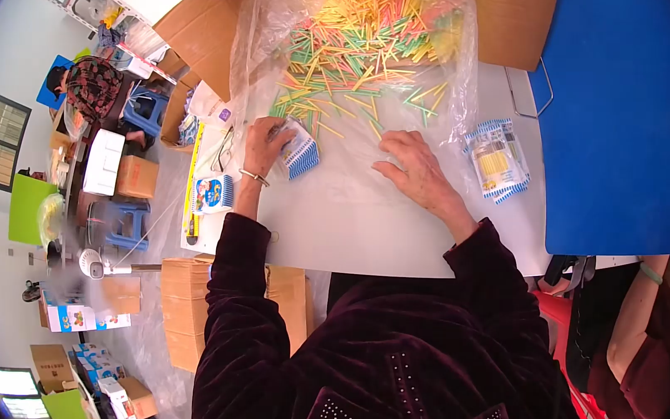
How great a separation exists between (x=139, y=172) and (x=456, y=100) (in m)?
1.931

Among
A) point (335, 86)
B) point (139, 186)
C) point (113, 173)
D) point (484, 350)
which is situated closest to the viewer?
point (484, 350)

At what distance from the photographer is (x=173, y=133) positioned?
1.043 metres

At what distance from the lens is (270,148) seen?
1.344 ft

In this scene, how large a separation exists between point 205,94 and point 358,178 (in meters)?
0.370

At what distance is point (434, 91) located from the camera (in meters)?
0.397

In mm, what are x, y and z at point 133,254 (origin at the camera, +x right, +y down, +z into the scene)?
(-1694, 399, 1636)

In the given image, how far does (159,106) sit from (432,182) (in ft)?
7.070

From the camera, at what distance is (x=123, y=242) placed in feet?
5.298

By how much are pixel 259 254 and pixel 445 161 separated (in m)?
0.339

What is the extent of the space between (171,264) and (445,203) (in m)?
0.777

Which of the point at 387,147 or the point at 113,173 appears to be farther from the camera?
the point at 113,173

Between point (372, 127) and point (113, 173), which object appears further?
point (113, 173)

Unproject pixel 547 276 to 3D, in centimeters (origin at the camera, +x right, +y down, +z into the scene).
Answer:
(34.0, 11.2, 29.5)

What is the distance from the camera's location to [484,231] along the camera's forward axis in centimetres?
30.2

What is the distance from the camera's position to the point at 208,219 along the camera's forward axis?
0.520 metres

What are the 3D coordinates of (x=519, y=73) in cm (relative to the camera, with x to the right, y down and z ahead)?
(36.2, -26.4, 35.2)

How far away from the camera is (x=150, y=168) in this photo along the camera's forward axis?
156.4 cm

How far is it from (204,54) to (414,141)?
1.288 feet

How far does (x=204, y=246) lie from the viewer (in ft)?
1.683

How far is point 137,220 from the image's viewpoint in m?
1.458

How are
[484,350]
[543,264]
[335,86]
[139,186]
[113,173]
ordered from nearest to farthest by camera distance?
[484,350]
[543,264]
[335,86]
[113,173]
[139,186]

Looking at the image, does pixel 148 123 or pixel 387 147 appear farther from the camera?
pixel 148 123
